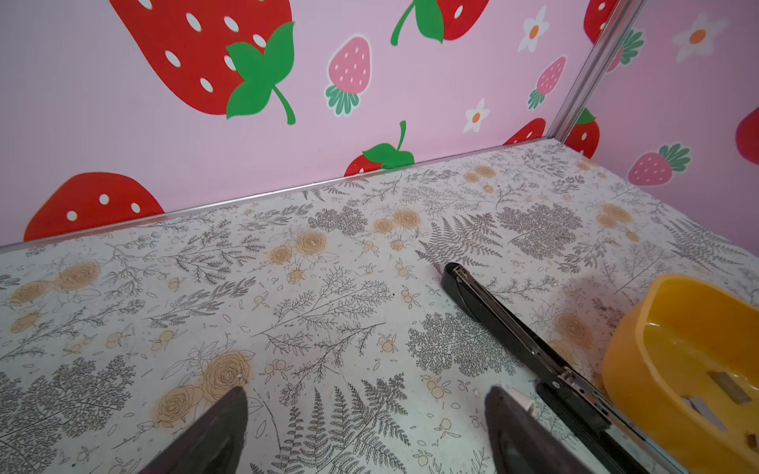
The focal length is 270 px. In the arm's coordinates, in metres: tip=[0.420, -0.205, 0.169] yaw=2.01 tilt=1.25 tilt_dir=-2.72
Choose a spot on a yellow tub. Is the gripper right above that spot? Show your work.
Yellow tub: pixel (684, 334)
Going straight down, the gripper lands at: (359, 472)
Error right in the image: about 0.357 m
Error up in the image: about 0.108 m
Image right, in the arm's axes = (cos(yaw), sin(yaw)) = (cos(2.01), sin(2.01)) = (-0.425, 0.905)
Image up, in the arm's axes = (-sin(yaw), cos(yaw)) = (-0.905, -0.425)
Move = error right * image right + error up * image up = 0.357 * (-0.425, 0.905) + 0.108 * (-0.905, -0.425) = (-0.249, 0.277) m
Goal = tip + move = (0.420, -0.205) + (-0.249, 0.277) = (0.171, 0.072) m
Length of the move = sqrt((-0.249)^2 + 0.277^2) = 0.372 m
Lined up (within 0.02 m)? 0.372 >= 0.02, so no
